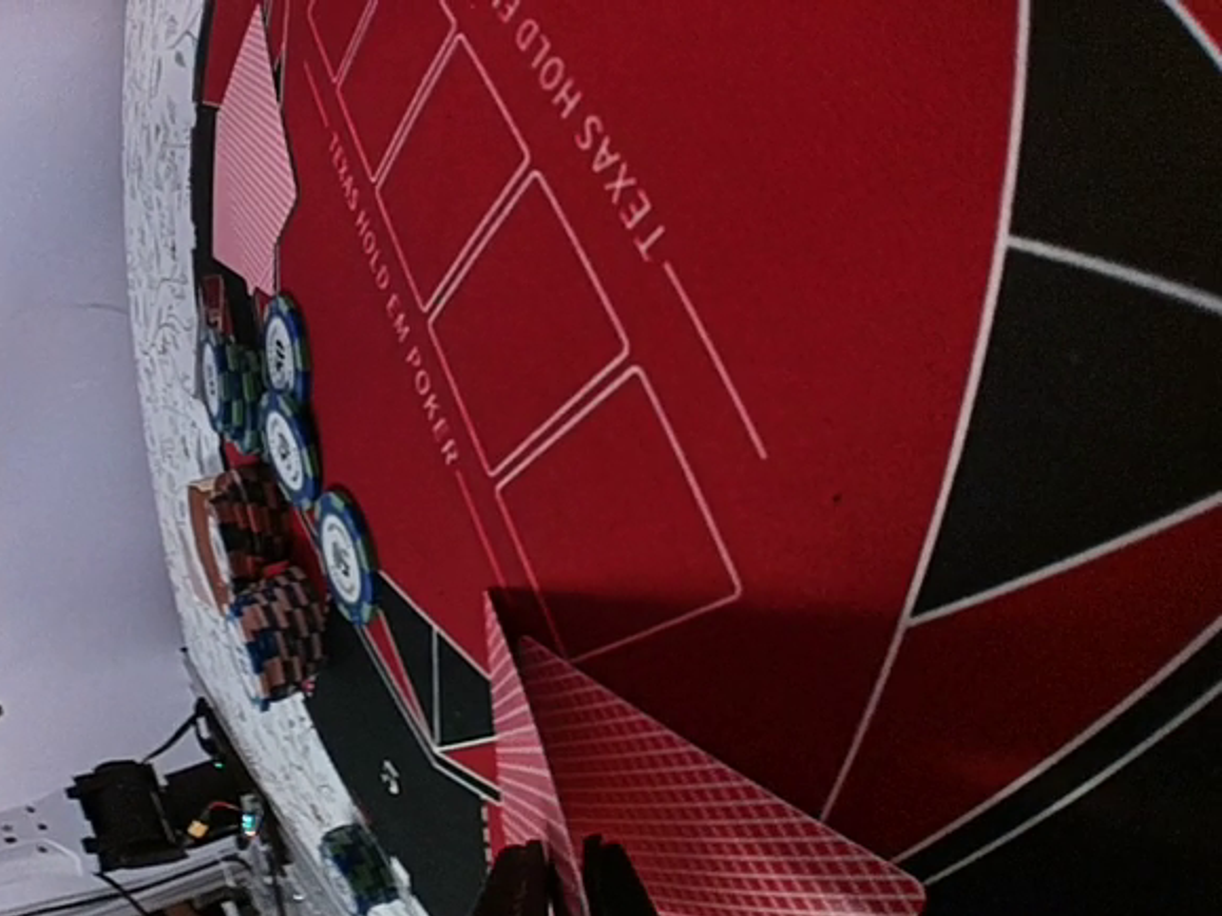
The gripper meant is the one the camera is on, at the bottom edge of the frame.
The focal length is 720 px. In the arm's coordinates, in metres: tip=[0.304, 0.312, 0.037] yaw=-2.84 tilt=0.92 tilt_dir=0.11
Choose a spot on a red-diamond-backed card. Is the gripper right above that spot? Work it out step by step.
Red-diamond-backed card: pixel (254, 169)
Going straight down, the gripper lands at: (666, 807)
Offset right in the image ≈ -0.189 m
Offset up in the image ≈ 0.127 m
Image right, in the arm's axes = (cos(yaw), sin(yaw)) = (cos(-2.84), sin(-2.84)) = (-0.955, -0.297)
Image up, in the arm's axes = (-sin(yaw), cos(yaw)) = (0.297, -0.955)
Move = offset right · image right + offset up · image up = -0.189 · (-0.955, -0.297) + 0.127 · (0.297, -0.955) = (0.218, -0.065) m
Target = tip + move = (0.304, 0.312) + (0.218, -0.065) = (0.522, 0.247) m
Distance to move = √(0.218² + (-0.065)²) = 0.227 m
Lined up (within 0.02 m)? 0.227 ≥ 0.02, so no
